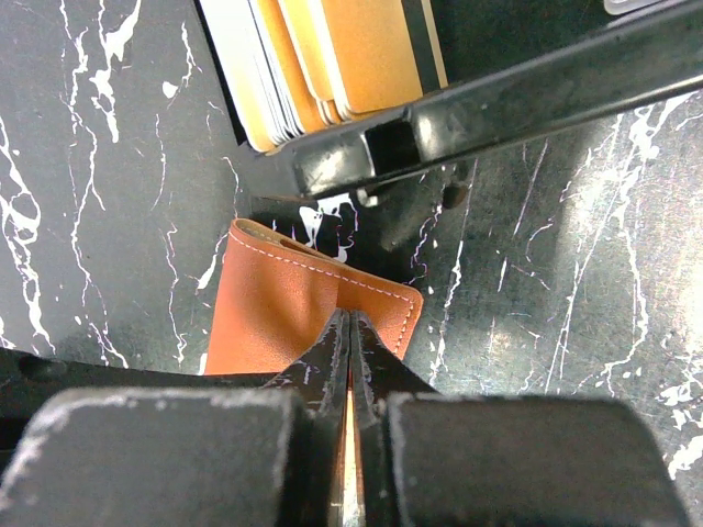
Please estimate how far the point at (45, 53) lies from the point at (249, 282).
1) 0.085 m
2) 0.058 m
3) 0.181 m
4) 0.124 m
4
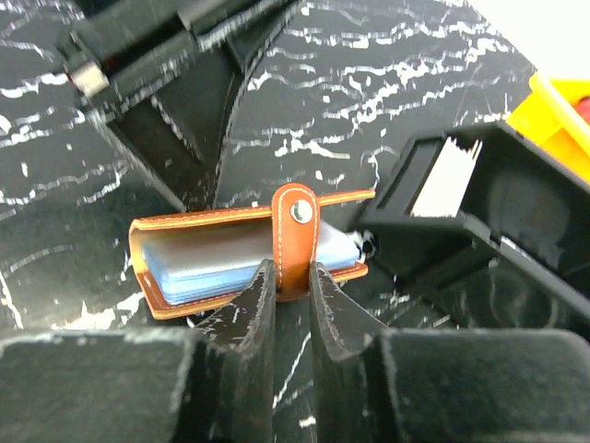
Please estimate how far the point at (565, 326) lies from the point at (420, 301).
1) 0.039 m
2) 0.354 m
3) 0.081 m
4) 0.170 m
3
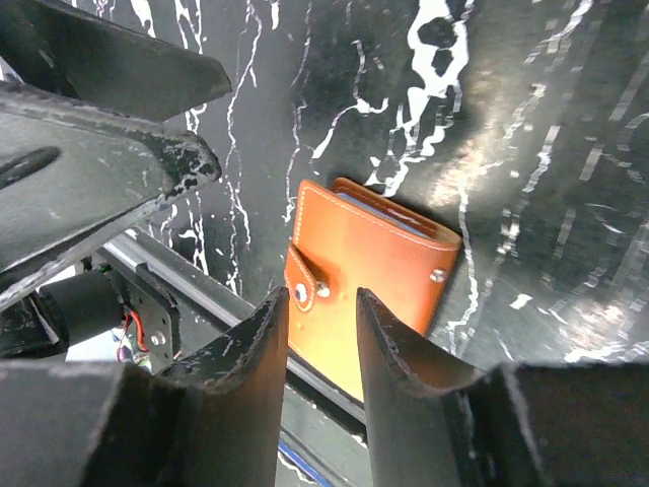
Please estimate how far the point at (296, 463) lies from the point at (631, 396).
1) 0.536 m
2) 0.304 m
2
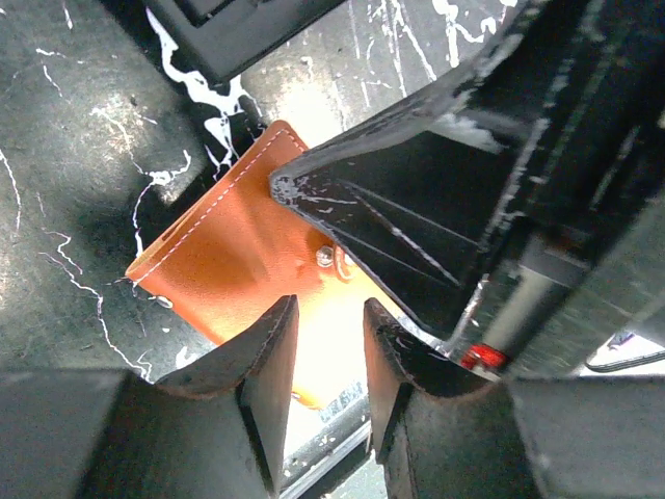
Please estimate how far the point at (531, 108) lies from the point at (159, 279).
1) 0.119 m
2) 0.258 m
1
